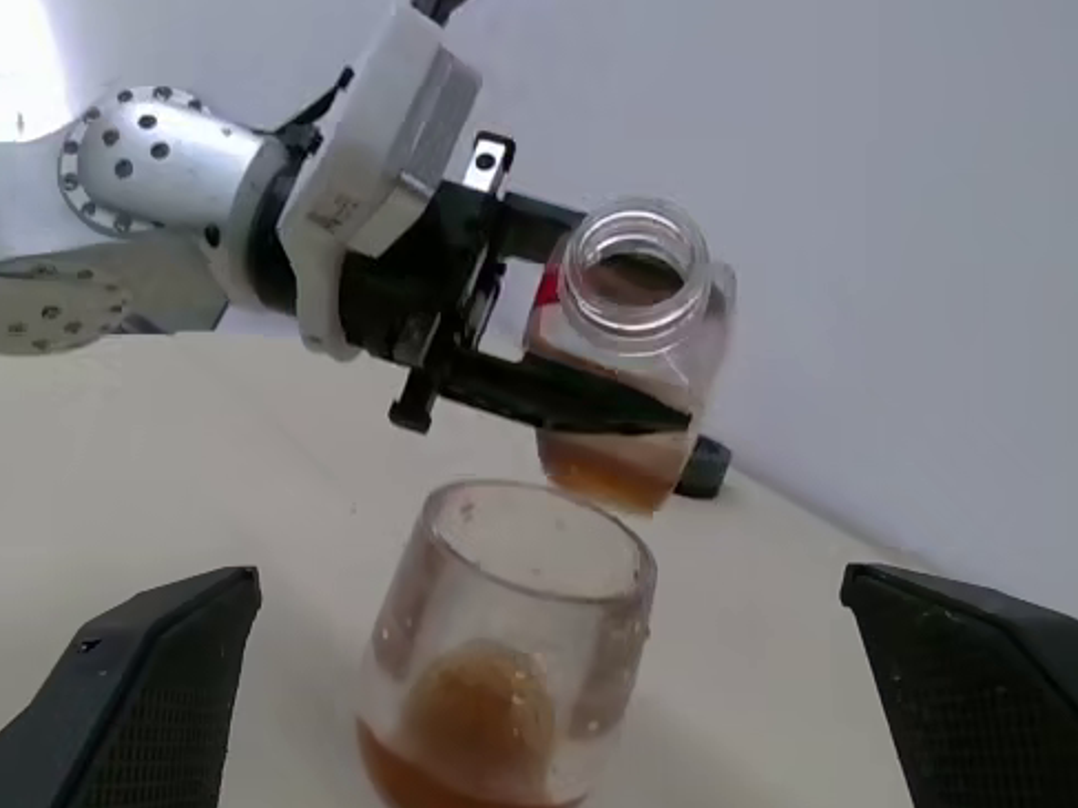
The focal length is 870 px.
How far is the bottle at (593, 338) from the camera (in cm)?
25.2
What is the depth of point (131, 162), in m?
0.253
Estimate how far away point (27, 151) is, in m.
0.258
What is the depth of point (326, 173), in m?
0.204
